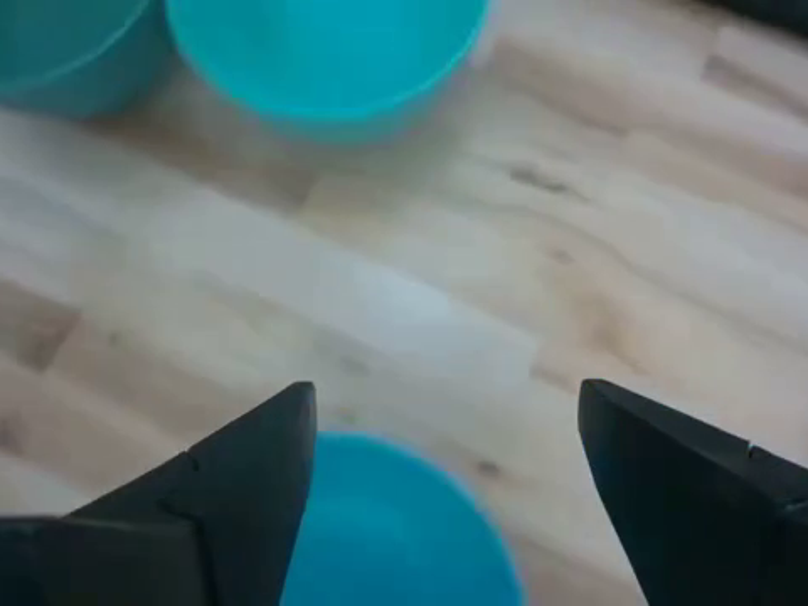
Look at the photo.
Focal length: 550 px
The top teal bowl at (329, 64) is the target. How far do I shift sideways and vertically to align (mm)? left by 50 / up by 76
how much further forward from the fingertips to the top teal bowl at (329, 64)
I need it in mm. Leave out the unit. 250
